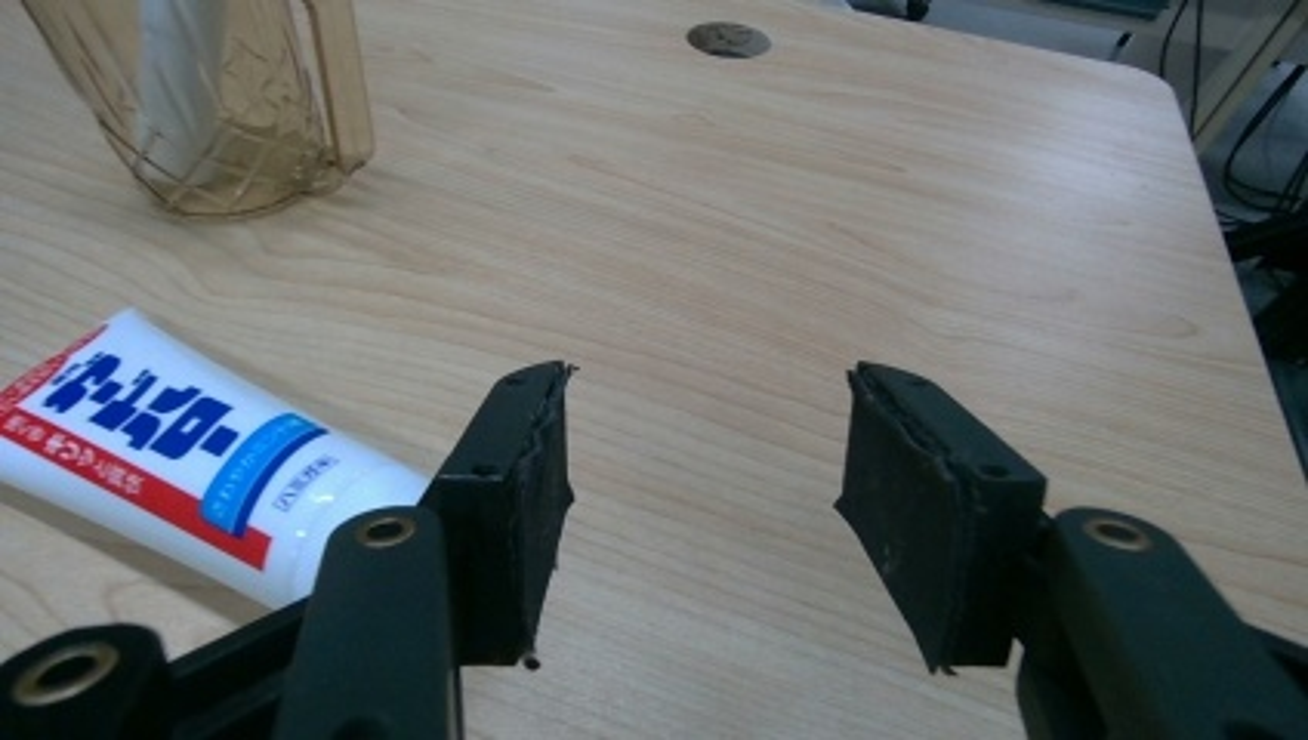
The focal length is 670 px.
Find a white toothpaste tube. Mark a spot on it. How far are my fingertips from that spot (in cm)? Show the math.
Where the fingertips would meet: at (705, 408), depth ≈ 11.2 cm
White toothpaste tube: at (146, 439), depth ≈ 15.5 cm
Ahead = object depth − fingertip depth = 15.5 − 11.2 = 4.3 cm
Right of the fingertips ≈ -12.7 cm
Down from the fingertips ≈ 1.0 cm
Total distance = √(ahead² + right² + down²) = √(4.3² + (-12.7)² + 1.0²) = 13.4 cm
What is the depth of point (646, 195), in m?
0.282
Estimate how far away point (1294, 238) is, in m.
1.031
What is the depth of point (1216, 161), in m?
1.383
